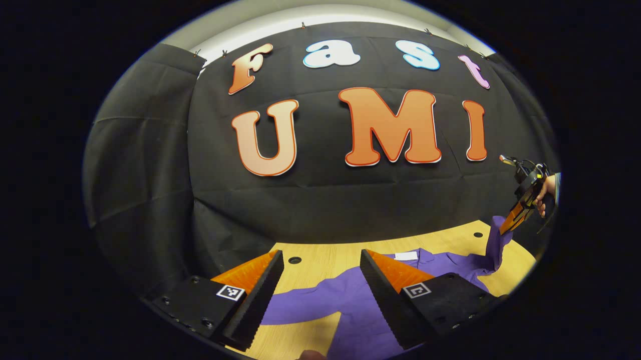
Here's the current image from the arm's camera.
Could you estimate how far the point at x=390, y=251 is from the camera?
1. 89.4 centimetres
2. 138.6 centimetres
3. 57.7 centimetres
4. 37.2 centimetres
3
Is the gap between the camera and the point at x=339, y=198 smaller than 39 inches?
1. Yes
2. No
1
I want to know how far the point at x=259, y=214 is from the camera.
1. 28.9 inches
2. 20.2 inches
1
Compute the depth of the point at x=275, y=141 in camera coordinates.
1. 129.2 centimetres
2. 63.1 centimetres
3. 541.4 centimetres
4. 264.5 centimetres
2
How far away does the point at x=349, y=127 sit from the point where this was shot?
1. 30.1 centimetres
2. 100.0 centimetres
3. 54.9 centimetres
3
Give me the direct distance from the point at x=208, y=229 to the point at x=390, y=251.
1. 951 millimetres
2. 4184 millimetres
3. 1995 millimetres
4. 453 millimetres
1
